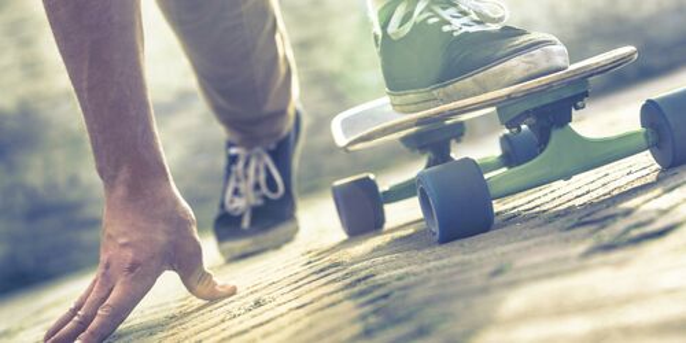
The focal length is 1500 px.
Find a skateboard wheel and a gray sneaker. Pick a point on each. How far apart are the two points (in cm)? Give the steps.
Skateboard wheel: at (454, 200), depth: about 134.3 cm
Gray sneaker: at (258, 198), depth: about 191.7 cm
Difference across the image: about 20.8 cm
Depth difference = 191.7 - 134.3 = 57.4 cm
Total distance = sqrt(difference across the image^2 + depth difference^2) = sqrt(20.8^2 + 57.4^2) = 61.1 cm
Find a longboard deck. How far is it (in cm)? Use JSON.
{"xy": [399, 124], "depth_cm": 144.1}
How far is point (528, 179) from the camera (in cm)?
139.7
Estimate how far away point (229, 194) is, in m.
1.928
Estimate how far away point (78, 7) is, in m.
1.336
